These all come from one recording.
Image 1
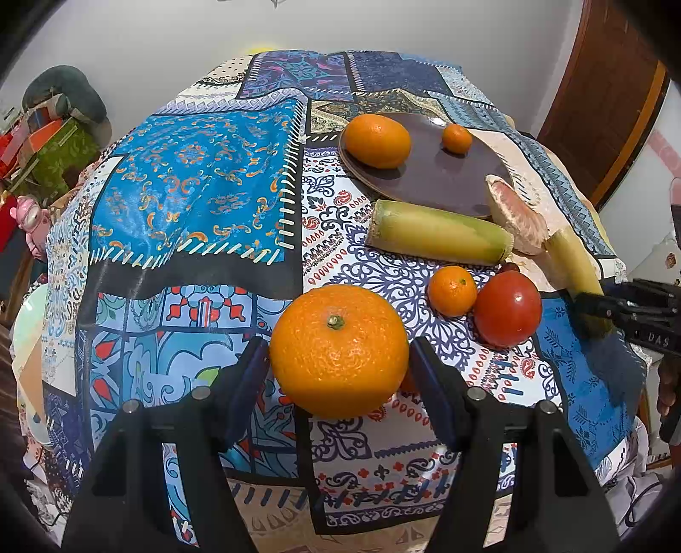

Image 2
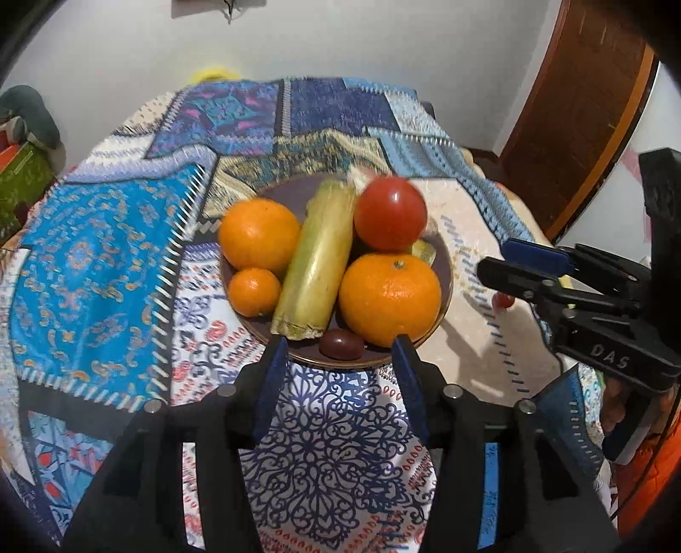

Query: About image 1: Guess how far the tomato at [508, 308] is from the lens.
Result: Its depth is about 12.9 cm.
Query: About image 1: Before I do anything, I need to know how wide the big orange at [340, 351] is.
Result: I'd say 5.9 cm.
